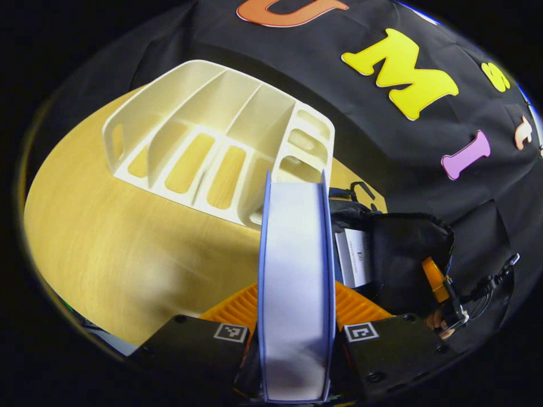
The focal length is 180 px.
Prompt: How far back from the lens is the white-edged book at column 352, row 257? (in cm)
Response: Close to 39.2 cm.

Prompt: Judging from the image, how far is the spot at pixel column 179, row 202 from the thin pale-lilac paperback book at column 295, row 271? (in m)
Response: Approximately 0.253 m.

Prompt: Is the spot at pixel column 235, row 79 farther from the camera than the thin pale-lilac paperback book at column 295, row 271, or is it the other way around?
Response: the spot at pixel column 235, row 79

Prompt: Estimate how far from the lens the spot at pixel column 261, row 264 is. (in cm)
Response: Somewhere near 10.0 cm.

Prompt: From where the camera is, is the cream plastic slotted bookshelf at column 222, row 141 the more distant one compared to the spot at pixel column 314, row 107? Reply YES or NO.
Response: NO

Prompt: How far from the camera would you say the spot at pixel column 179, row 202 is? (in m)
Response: Its depth is about 0.279 m.

